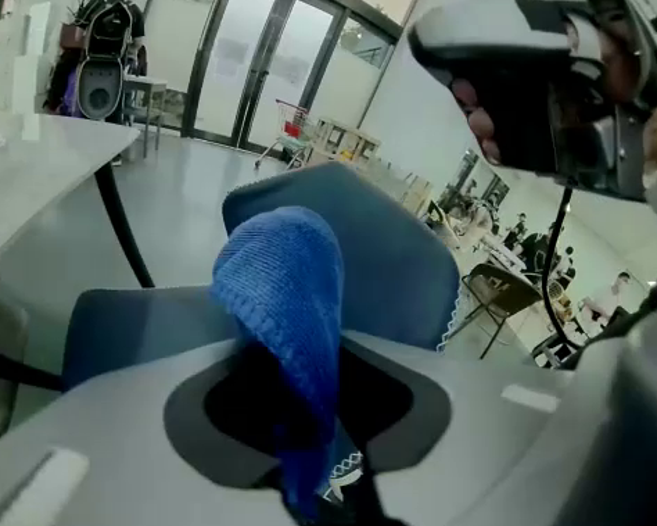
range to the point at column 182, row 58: 5.1 feet
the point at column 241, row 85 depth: 6.9 feet
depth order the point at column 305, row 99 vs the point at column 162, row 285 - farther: the point at column 305, row 99
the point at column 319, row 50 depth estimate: 6.8 feet
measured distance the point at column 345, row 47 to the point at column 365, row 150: 6.7 feet
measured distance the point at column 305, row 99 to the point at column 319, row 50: 2.5 feet
